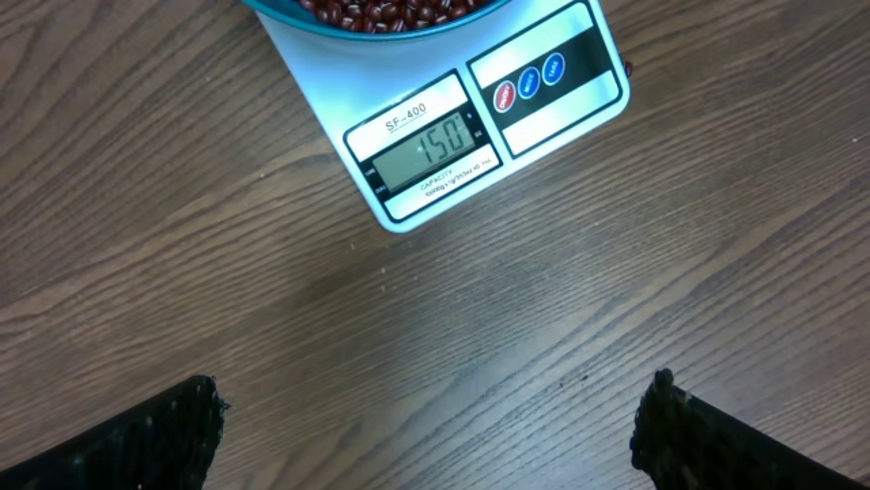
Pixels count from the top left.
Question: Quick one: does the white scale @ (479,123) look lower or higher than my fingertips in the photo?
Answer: The white scale @ (479,123) is higher in the photo.

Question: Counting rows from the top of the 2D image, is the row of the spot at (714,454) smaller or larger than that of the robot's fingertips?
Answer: The row number is larger for the spot at (714,454).

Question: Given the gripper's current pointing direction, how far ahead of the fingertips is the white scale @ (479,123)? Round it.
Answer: It's 17 centimeters.

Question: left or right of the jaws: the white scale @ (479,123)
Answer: That's right.

